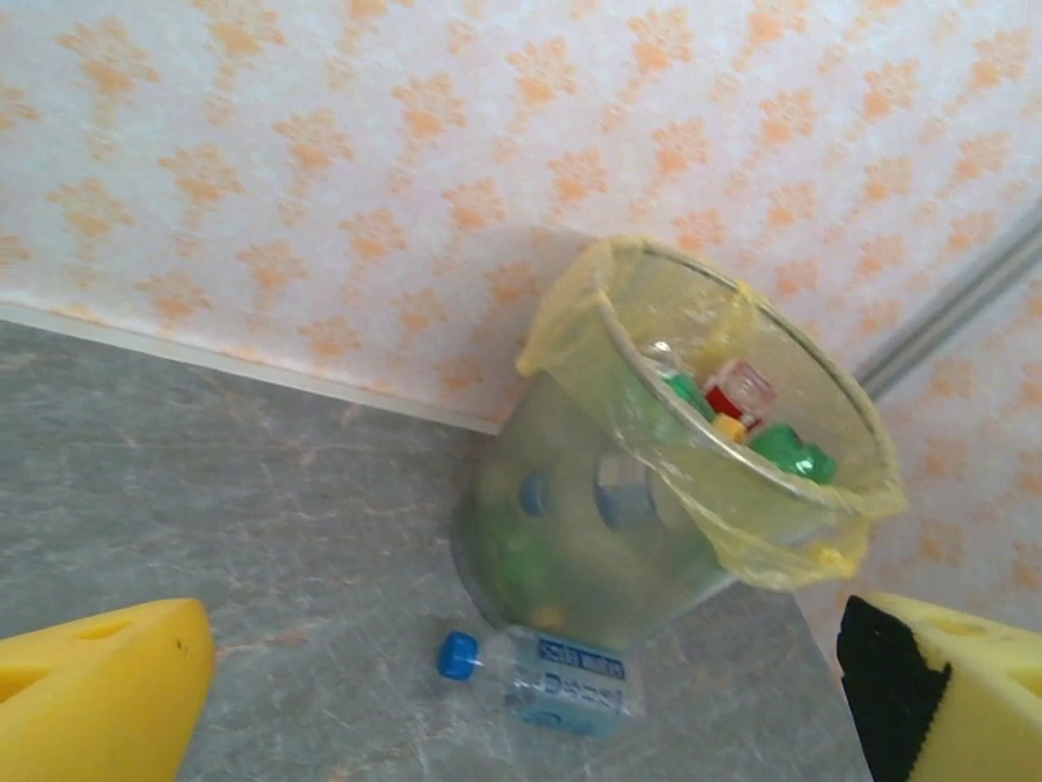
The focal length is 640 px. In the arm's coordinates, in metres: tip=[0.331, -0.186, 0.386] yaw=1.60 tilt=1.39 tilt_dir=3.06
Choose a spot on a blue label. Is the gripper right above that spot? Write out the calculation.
Blue label: at (559, 652)
Where the gripper would land: below the picture
Offset right in the picture: about 0.209 m
Offset up in the picture: about 0.206 m
Picture right, in the arm's axes = (cos(yaw), sin(yaw)) = (cos(1.60), sin(1.60)) = (-0.029, 1.000)
Picture up, in the arm's axes = (-sin(yaw), cos(yaw)) = (-1.000, -0.029)
Move = offset right * picture right + offset up * picture up = 0.209 * (-0.029, 1.000) + 0.206 * (-1.000, -0.029) = (-0.212, 0.203) m
Goal = tip + move = (0.331, -0.186) + (-0.212, 0.203) = (0.119, 0.017) m
Length of the move = sqrt((-0.212)^2 + 0.203^2) = 0.294 m
Lined up (within 0.02 m)? 0.294 >= 0.02, so no
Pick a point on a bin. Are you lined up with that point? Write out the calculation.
Bin: at (612, 512)
Where the gripper would land: below the picture
Offset right in the picture: about 0.175 m
Offset up in the picture: about 0.236 m
Picture right, in the arm's axes = (cos(yaw), sin(yaw)) = (cos(1.60), sin(1.60)) = (-0.029, 1.000)
Picture up, in the arm's axes = (-sin(yaw), cos(yaw)) = (-1.000, -0.029)
Move = offset right * picture right + offset up * picture up = 0.175 * (-0.029, 1.000) + 0.236 * (-1.000, -0.029) = (-0.241, 0.168) m
Goal = tip + move = (0.331, -0.186) + (-0.241, 0.168) = (0.090, -0.018) m
Length of the move = sqrt((-0.241)^2 + 0.168^2) = 0.294 m
Lined up (within 0.02 m)? 0.294 >= 0.02, so no
